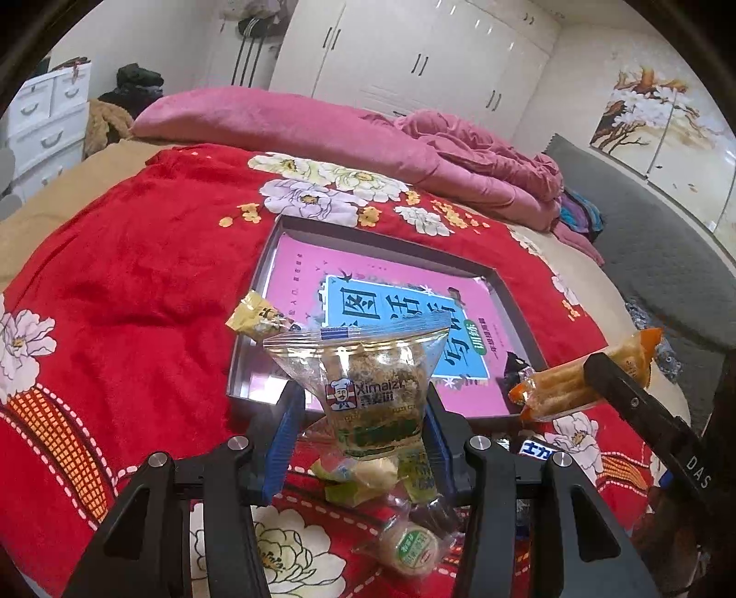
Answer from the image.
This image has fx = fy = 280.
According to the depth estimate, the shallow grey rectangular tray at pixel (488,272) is 38 centimeters from the camera.
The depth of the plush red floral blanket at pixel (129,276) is 20 centimeters.
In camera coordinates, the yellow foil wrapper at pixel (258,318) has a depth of 18 centimeters.
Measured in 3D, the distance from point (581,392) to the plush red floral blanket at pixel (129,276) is 36 centimeters.
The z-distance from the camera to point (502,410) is 24 centimeters.
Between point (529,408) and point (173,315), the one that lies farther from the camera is point (173,315).
